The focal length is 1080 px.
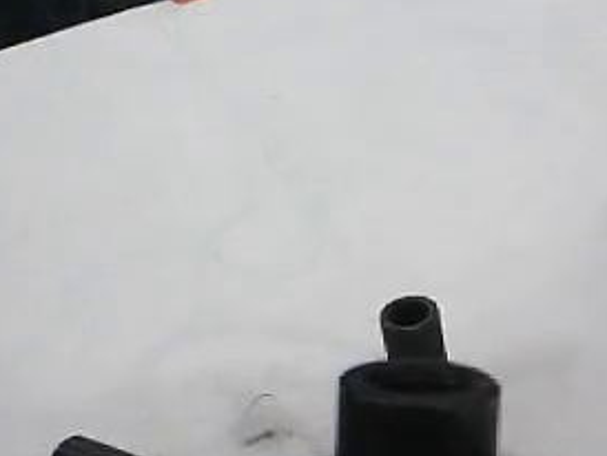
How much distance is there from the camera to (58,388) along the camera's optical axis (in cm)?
38.3

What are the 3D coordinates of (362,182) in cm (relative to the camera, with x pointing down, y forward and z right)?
(-1.9, 44.9, 2.4)

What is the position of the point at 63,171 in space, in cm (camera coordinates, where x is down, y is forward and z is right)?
(-2.6, 52.2, -11.1)

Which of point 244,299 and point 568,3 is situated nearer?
point 244,299

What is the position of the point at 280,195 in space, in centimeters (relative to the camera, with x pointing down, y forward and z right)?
(-1.3, 45.6, -1.0)

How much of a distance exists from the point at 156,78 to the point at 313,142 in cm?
13.7

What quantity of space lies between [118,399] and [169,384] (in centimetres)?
1.7

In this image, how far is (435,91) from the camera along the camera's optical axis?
501 mm

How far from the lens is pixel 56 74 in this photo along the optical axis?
62.9cm

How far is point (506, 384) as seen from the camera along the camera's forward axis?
1.074ft

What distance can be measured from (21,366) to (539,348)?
18.5cm

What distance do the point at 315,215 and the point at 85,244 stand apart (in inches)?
3.89

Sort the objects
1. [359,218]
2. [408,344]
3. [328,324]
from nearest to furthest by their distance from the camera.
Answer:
[408,344] → [328,324] → [359,218]

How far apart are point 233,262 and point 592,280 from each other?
0.457 feet

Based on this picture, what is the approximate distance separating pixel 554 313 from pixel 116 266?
0.595 ft

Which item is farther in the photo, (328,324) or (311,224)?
(311,224)

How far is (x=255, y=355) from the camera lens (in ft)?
1.217

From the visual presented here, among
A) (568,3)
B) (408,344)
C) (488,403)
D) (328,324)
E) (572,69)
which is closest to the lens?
(488,403)

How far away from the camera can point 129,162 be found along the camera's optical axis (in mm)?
515

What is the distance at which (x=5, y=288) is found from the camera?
446 mm

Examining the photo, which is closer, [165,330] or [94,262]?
[165,330]

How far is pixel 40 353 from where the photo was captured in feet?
1.323

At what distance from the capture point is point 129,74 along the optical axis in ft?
1.984
